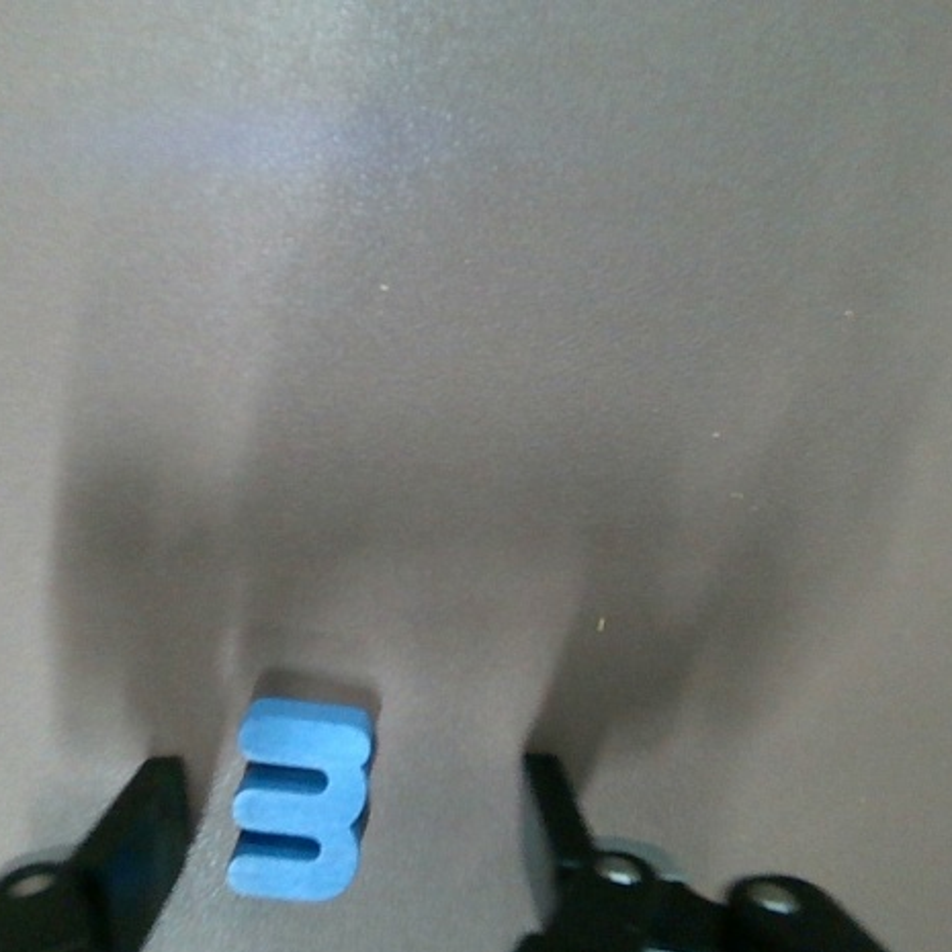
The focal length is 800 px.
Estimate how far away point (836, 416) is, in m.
0.137
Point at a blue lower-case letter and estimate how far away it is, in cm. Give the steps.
Location: (301, 799)
Opposite edges: (289, 899), (310, 703)
Apparent size = sqrt((310 - 289)**2 + (899 - 703)**2) = 197 px
Real size ~ 3.7 cm
Depth = focal length * real size / apparent size = 800 * 3.7 / 197 = 15.0 cm
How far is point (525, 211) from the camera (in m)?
0.131
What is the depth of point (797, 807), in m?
0.151
